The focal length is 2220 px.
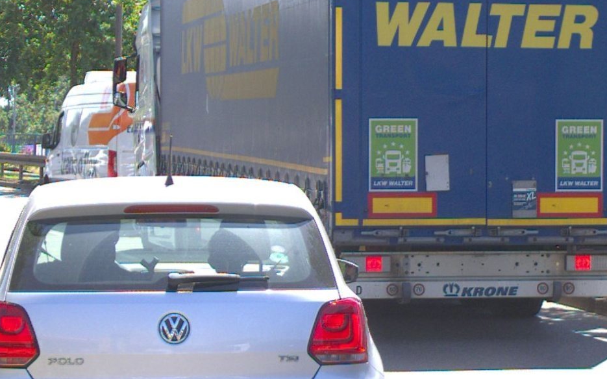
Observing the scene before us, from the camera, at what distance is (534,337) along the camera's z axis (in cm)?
1870

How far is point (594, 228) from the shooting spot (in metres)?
18.1

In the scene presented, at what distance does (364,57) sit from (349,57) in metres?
0.21

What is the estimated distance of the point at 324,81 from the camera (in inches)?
751

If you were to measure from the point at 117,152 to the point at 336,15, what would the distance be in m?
22.0

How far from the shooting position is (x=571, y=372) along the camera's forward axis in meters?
15.9

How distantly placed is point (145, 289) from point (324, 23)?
9.74 m

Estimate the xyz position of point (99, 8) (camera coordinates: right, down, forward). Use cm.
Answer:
(-520, -458, 5659)

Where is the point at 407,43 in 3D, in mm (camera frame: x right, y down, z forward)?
(829, -1161, 17827)

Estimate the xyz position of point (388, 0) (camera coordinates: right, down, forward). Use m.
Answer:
(0.68, -1.50, 17.79)

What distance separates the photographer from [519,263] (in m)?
18.3

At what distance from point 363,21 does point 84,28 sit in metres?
40.1

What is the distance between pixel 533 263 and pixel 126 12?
39594 mm

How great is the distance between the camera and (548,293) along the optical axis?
18271 millimetres

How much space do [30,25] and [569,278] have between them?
41.6 metres

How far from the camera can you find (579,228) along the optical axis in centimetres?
1810

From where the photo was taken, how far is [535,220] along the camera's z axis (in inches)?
710

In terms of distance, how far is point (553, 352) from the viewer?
57.5ft
